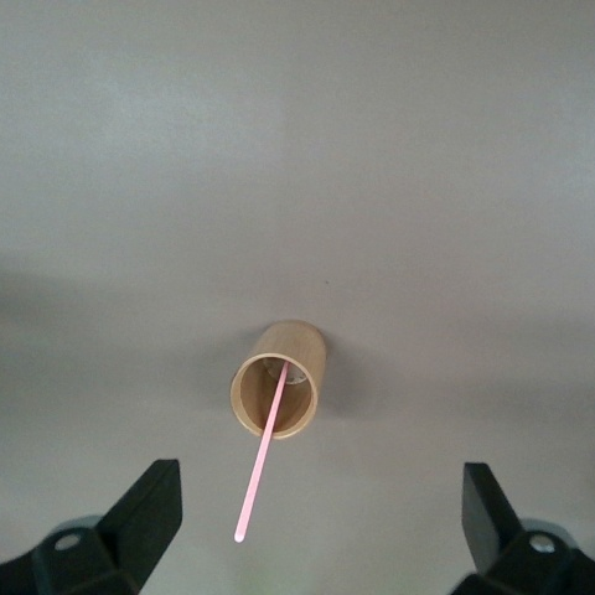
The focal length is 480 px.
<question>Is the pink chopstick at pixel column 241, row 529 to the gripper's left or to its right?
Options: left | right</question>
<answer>left</answer>
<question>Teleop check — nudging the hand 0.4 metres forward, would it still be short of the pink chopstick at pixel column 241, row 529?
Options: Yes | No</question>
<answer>No</answer>
